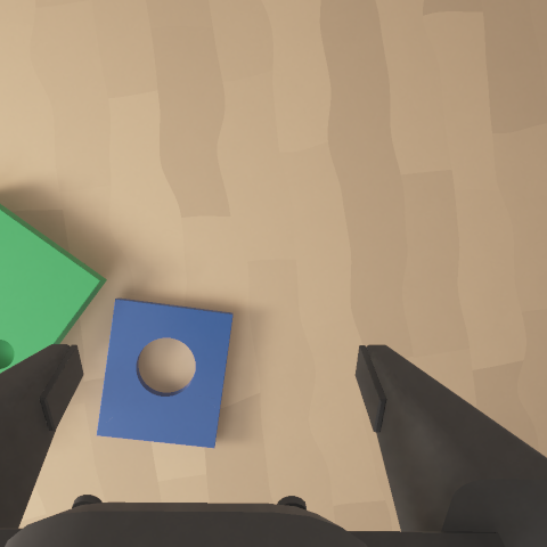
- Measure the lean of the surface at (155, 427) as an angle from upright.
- About 90 degrees
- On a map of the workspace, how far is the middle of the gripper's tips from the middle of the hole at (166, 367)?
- About 65 mm
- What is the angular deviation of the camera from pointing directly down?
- About 8 degrees
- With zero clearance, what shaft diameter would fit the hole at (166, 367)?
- About 49 mm
